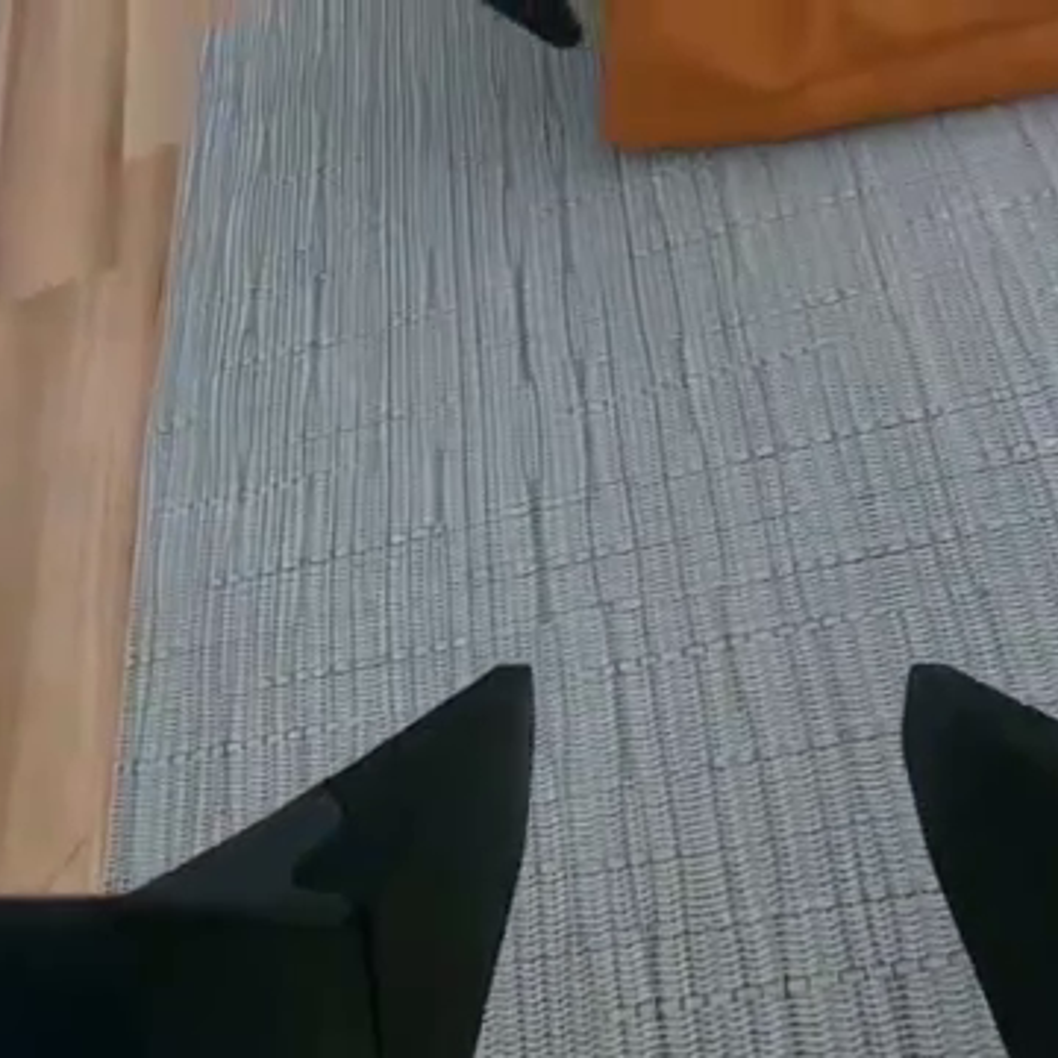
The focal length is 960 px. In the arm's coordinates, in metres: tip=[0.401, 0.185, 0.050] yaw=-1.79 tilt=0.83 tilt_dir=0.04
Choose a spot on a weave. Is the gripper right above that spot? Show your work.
Weave: pixel (800, 504)
Going straight down, the gripper lands at: (780, 782)
Offset right in the image ≈ 0.007 m
Offset up in the image ≈ 0.050 m
Image right, in the arm's axes = (cos(yaw), sin(yaw)) = (cos(-1.79), sin(-1.79)) = (-0.217, -0.976)
Image up, in the arm's axes = (-sin(yaw), cos(yaw)) = (0.976, -0.217)
Move = offset right · image right + offset up · image up = 0.007 · (-0.217, -0.976) + 0.050 · (0.976, -0.217) = (0.047, -0.018) m
Goal = tip + move = (0.401, 0.185) + (0.047, -0.018) = (0.448, 0.167) m
Length of the move = √(0.047² + (-0.018)²) = 0.050 m
Lined up (within 0.02 m)? 0.050 ≥ 0.02, so no
